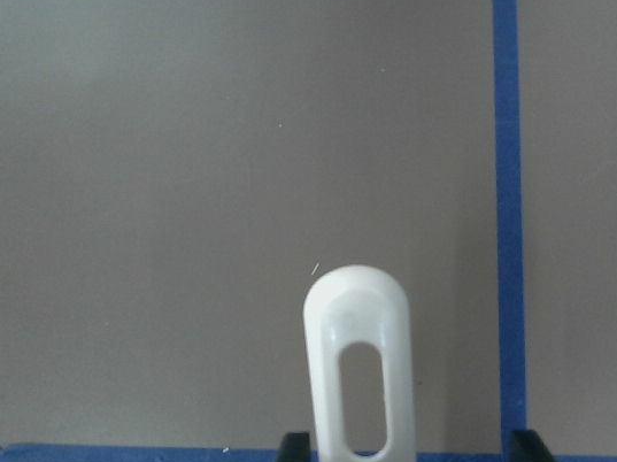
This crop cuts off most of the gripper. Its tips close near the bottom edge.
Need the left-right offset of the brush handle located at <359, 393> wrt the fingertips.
left 1.7 centimetres
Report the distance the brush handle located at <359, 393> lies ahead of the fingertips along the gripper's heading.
4.3 centimetres
